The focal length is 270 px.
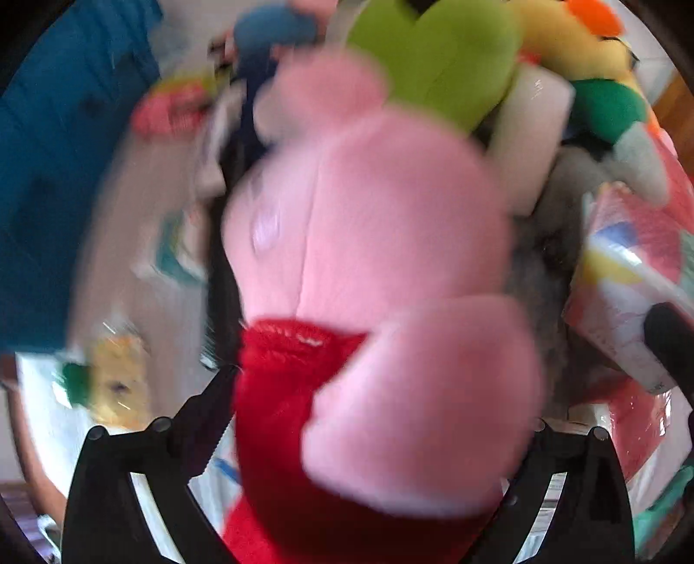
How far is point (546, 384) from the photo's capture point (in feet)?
0.449

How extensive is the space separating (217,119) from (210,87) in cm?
10.8

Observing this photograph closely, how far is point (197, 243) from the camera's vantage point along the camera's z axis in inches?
5.43

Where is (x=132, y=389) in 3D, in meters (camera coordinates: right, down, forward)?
(-0.158, 0.073, 0.139)

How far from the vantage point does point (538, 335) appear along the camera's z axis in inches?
5.78

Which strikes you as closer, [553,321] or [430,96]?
[430,96]

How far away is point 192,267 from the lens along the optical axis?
14.2 cm

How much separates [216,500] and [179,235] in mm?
178

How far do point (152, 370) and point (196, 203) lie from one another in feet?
0.395

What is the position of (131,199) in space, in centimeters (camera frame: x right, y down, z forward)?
(-21.6, -9.2, 19.1)

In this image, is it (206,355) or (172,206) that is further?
(172,206)

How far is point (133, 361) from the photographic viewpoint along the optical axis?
0.480 feet

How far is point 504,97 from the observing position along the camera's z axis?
10.0 cm

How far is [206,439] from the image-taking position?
2.75 inches

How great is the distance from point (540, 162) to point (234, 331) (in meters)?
0.202

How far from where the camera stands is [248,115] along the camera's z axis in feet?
0.488

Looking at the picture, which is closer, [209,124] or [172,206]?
[209,124]
